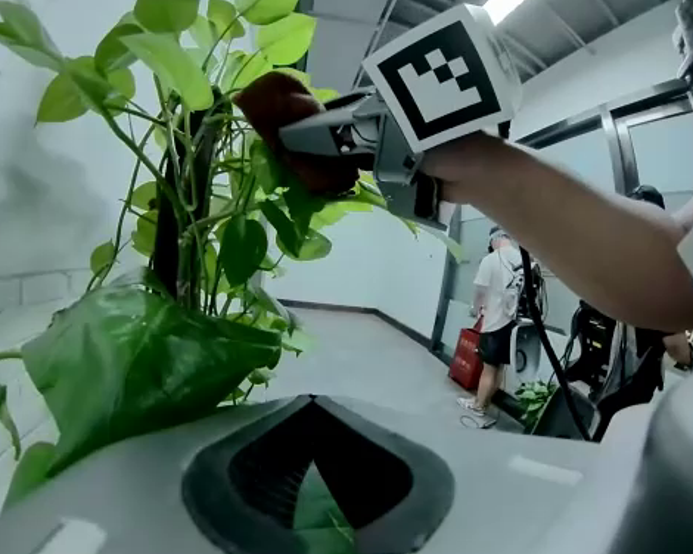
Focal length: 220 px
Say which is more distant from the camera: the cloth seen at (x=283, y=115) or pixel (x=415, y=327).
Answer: pixel (x=415, y=327)
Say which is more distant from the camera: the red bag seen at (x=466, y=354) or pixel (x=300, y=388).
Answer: red bag seen at (x=466, y=354)
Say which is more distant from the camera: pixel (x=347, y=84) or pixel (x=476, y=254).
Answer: pixel (x=476, y=254)
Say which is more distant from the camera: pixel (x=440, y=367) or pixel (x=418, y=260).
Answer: pixel (x=418, y=260)
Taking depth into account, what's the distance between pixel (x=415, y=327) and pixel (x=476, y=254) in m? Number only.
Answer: 1.49
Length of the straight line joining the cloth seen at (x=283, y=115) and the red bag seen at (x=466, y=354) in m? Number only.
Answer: 2.62
